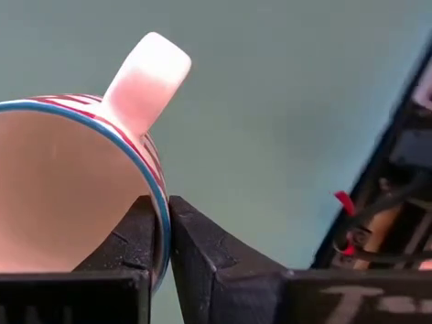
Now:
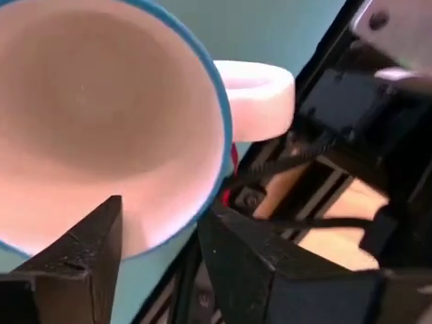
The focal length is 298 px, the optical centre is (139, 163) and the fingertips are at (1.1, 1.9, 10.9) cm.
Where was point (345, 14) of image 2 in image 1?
[409, 92]
